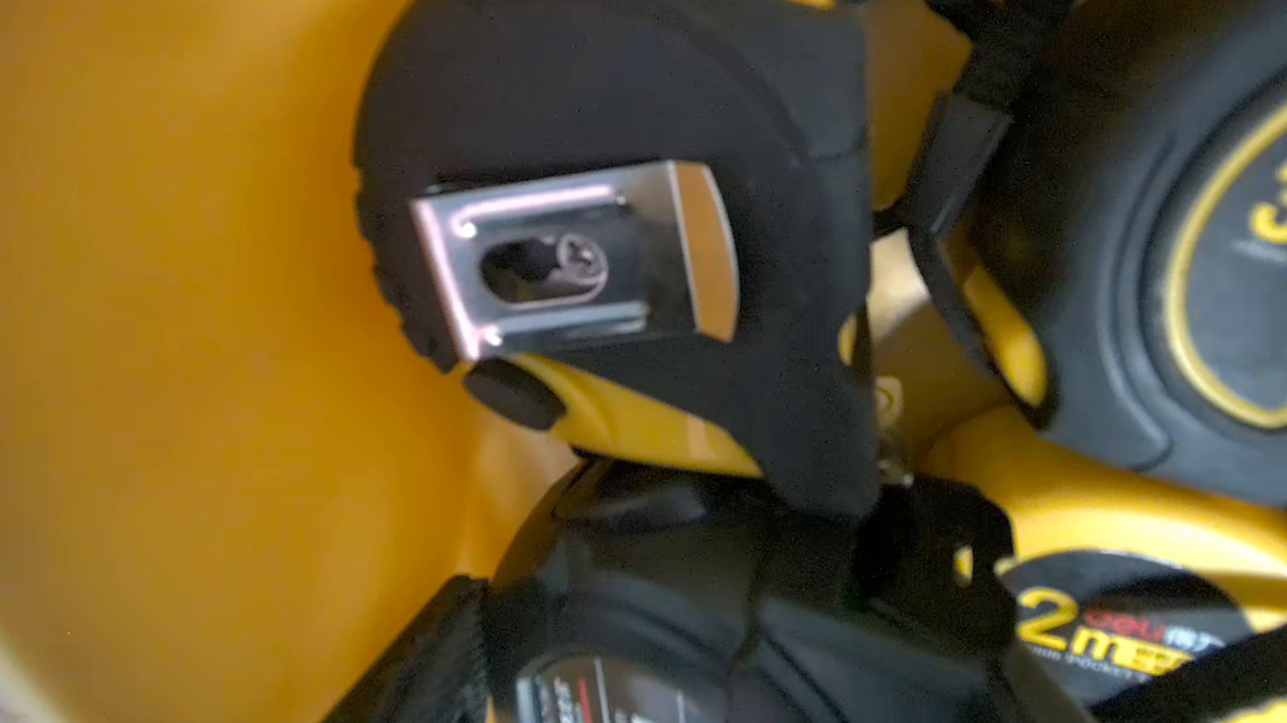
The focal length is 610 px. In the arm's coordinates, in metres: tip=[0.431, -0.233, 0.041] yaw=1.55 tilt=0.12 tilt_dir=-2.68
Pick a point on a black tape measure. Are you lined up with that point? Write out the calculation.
Black tape measure: pixel (618, 165)
Spot straight below the gripper: (694, 618)
Gap right in the picture ≈ -0.007 m
Gap up in the picture ≈ 0.069 m
Picture right, in the arm's axes = (cos(yaw), sin(yaw)) = (cos(1.55), sin(1.55)) = (0.021, 1.000)
Picture up, in the arm's axes = (-sin(yaw), cos(yaw)) = (-1.000, 0.021)
Move = gap right · picture right + gap up · picture up = -0.007 · (0.021, 1.000) + 0.069 · (-1.000, 0.021) = (-0.069, -0.006) m
Target = tip + move = (0.431, -0.233) + (-0.069, -0.006) = (0.362, -0.239) m
Length of the move = √((-0.069)² + (-0.006)²) = 0.069 m
Lined up (within 0.02 m)? 0.069 ≥ 0.02, so no
